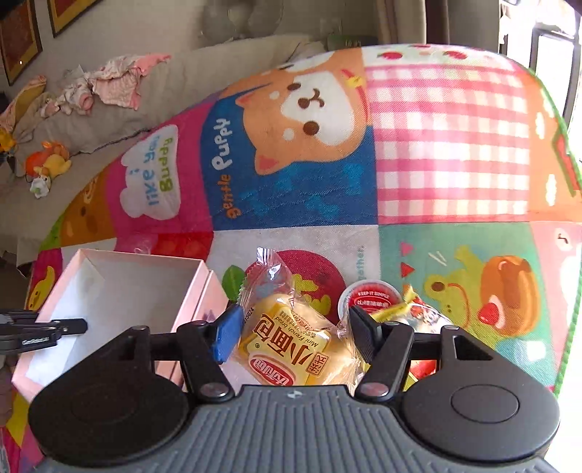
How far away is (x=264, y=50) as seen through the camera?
27.66 inches

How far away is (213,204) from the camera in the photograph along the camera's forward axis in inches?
12.84

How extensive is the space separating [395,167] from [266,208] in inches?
6.06

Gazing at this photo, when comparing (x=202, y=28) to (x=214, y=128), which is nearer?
(x=214, y=128)

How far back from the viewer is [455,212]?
26.5 centimetres

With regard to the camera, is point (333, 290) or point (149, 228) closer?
point (333, 290)

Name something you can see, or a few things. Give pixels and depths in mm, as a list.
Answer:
- box (120, 287): 252 mm
- red lid (369, 300): 222 mm

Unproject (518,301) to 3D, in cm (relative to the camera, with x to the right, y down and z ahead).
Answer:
(23.1, 5.7, 20.3)

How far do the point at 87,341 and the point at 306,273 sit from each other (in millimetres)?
263

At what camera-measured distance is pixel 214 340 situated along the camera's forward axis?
91mm

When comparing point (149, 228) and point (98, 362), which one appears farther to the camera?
point (149, 228)

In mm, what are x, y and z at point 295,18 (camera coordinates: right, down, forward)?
(6, -828, 730)

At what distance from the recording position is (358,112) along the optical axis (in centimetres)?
25.9

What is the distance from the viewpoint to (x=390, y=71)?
24.5 centimetres

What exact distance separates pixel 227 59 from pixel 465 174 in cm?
83.8

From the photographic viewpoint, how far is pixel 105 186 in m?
0.363

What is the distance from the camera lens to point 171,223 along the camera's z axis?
34.8 cm

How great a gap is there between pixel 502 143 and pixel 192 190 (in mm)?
389
